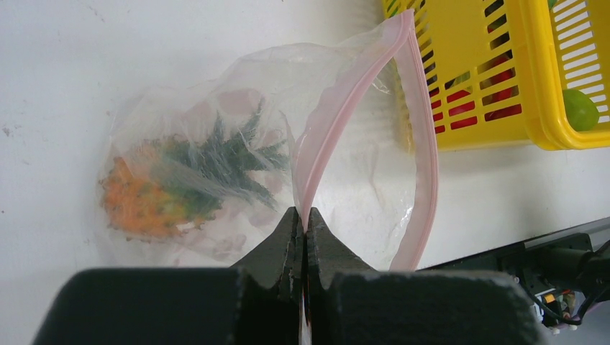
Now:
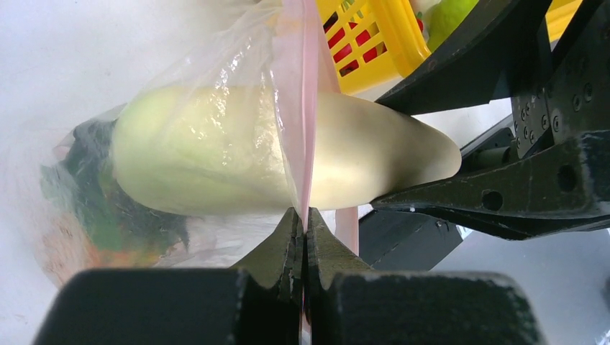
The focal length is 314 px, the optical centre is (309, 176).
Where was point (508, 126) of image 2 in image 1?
[586, 233]
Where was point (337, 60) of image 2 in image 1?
[451, 114]
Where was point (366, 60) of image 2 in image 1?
[488, 119]
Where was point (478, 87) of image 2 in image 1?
moved
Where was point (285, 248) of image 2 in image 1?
on the gripper
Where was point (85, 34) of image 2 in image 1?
[241, 37]
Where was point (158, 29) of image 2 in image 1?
[297, 49]
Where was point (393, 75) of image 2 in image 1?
[519, 137]
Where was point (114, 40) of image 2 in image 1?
[260, 48]
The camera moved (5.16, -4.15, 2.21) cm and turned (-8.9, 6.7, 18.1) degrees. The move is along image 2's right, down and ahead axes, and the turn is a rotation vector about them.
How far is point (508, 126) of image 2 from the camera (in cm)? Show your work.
Match in image 1: (586, 233)
Lens distortion: small
Without the rotation = (586, 233) rotated by (8.9, -6.7, -18.1) degrees = (524, 106)
Shift in y = 106 - 126 = -20 px
Pixels from centre = 106 - 176 = -70 px
Depth = (focal length × move down - pixels from centre × move ahead) / shift = (314 × (-4.15) - (-70) × 2.21) / (-20) = (-1303.1 - (-154.7)) / (-20) = -1148.4 / (-20) = 57.4 cm
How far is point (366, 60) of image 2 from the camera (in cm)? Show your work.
Match in image 1: (488, 119)
Lens distortion: small
Without the rotation = (488, 119) rotated by (8.9, -6.7, -18.1) degrees = (417, 24)
Shift in x = 417 - 366 = 51 px
Pixels from centre = 417 - 309 = 108 px
Depth = (focal length × move right - pixels from centre × move ahead) / shift = (314 × 5.16 - 108 × 2.21) / 51 = (1620.24 - 238.68) / 51 = 1381.56 / 51 = 27.1 cm
